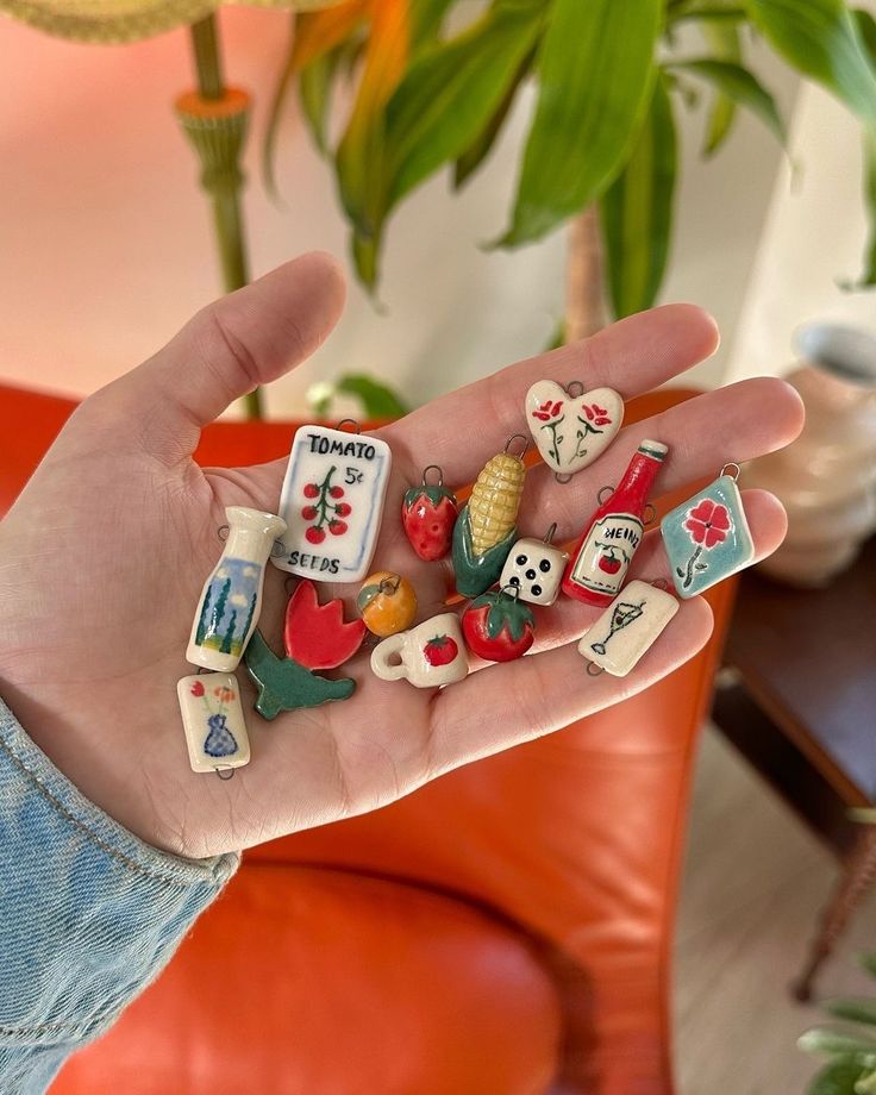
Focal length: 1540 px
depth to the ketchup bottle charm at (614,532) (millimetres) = 340
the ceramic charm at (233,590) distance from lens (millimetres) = 336
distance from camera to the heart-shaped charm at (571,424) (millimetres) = 347
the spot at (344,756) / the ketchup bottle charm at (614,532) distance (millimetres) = 78
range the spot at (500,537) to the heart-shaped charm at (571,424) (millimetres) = 30
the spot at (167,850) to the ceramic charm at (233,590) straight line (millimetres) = 58
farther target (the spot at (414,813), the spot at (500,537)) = spot at (414,813)
